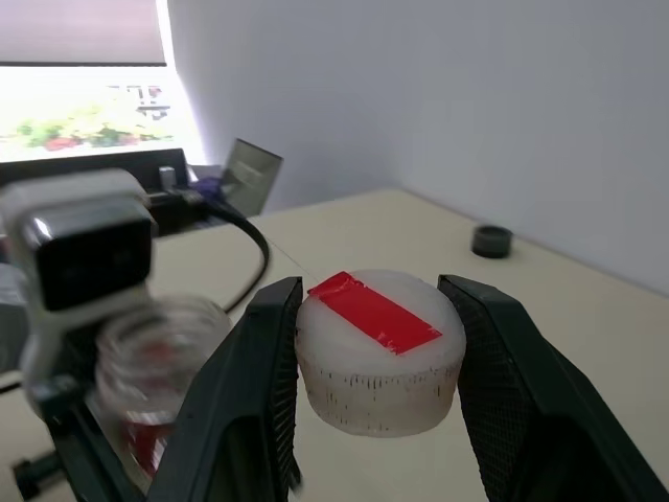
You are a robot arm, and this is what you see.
Input: Is the spot at column 270, row 455 less than 2.7 centimetres away from where the picture was taken?
A. No B. Yes
Output: A
Input: Please tell me the depth of the spot at column 128, row 380 as seen from the camera.
A. 4 centimetres B. 27 centimetres C. 8 centimetres D. 14 centimetres
Output: D
Input: As seen in the photo, which lies farther from the camera: the spot at column 471, row 261 or the spot at column 486, row 436?
A. the spot at column 471, row 261 B. the spot at column 486, row 436
Output: A
Input: Which of the spot at column 225, row 372 and the spot at column 40, row 209 is at the greater distance from the camera?
A. the spot at column 225, row 372 B. the spot at column 40, row 209
Output: B
Input: Please give distance of the spot at column 486, row 436 from the spot at column 40, row 209.
A. 28 centimetres B. 14 centimetres C. 7 centimetres D. 4 centimetres
Output: B
Input: Give me the range from the camera to the spot at column 435, row 406.
A. 5 centimetres B. 13 centimetres C. 22 centimetres D. 8 centimetres
Output: D
